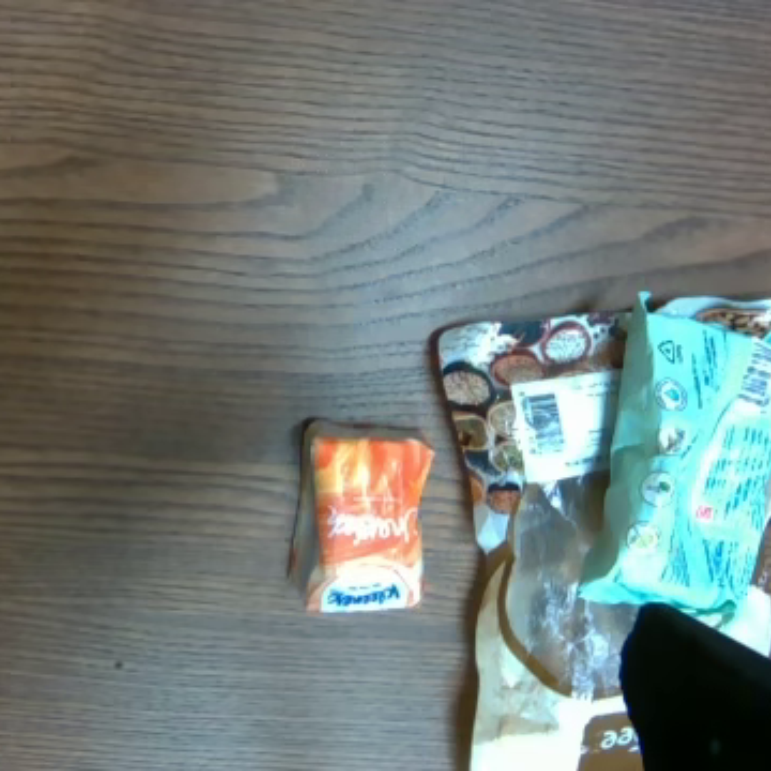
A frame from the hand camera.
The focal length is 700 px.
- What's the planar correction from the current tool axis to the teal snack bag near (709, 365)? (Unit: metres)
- right: 0.161 metres, then down: 0.036 metres
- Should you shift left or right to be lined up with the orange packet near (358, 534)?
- right
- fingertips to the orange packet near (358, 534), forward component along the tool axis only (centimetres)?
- 15.0 centimetres
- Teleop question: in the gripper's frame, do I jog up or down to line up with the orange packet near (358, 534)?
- down
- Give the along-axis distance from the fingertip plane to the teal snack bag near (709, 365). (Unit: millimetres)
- 169 millimetres
